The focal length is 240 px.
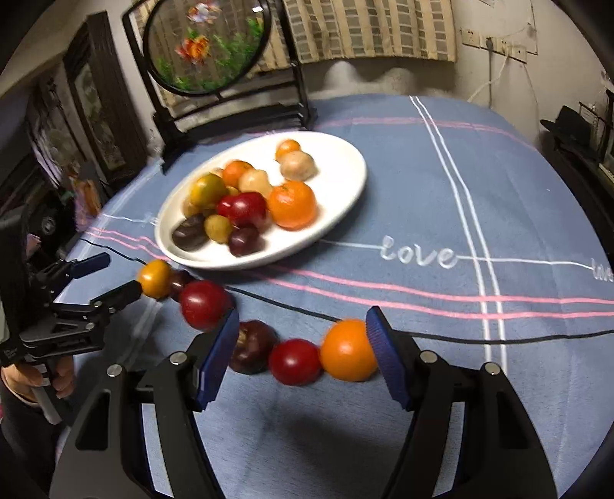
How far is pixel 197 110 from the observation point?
415 millimetres

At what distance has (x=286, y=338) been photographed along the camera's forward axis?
16.2 centimetres

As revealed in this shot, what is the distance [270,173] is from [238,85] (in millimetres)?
957

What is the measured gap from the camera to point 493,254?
6.00 inches

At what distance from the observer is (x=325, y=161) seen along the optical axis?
0.28 metres

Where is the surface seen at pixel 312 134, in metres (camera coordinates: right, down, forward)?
(0.013, -0.165, 0.308)

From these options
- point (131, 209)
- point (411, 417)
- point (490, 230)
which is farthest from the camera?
point (131, 209)

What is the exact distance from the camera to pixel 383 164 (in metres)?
0.27

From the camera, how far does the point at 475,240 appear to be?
167 mm

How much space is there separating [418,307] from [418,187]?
14.0cm

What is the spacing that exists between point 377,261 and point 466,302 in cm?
8.0

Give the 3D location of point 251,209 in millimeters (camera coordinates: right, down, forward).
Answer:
(-47, -37, 208)

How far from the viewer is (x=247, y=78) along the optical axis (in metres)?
0.86

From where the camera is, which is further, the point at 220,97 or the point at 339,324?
the point at 220,97

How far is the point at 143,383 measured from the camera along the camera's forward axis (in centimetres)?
6.1

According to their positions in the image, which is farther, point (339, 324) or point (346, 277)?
point (346, 277)

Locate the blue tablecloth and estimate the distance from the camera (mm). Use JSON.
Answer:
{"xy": [499, 192], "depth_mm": 190}

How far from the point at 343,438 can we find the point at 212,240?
221mm
